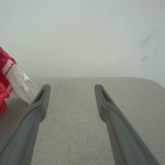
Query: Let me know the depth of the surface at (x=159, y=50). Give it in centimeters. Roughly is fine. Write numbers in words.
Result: Sixty-one centimetres
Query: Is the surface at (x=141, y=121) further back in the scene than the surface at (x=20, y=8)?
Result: No
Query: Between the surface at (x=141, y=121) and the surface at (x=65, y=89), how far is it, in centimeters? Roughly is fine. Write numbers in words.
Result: Twenty-three centimetres
